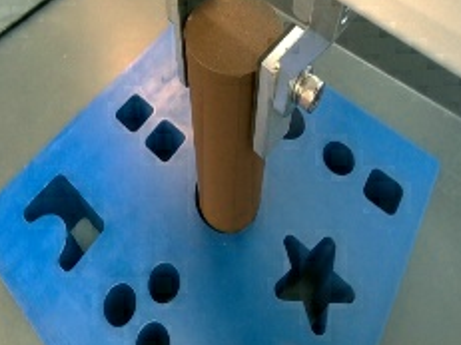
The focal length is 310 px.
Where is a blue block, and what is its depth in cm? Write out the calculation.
Pixel: (100, 242)
Edges: (11, 183), (388, 313)
Size in pixels = √((388 - 11)² + (313 - 183)²) = 399 px
True size ≈ 24.3 cm
Distance from the camera = focal length · true size / size in pixels = 310 · 24.3 / 399 = 18.9 cm
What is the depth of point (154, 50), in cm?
26.5
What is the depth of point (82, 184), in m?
0.209
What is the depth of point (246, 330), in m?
0.169
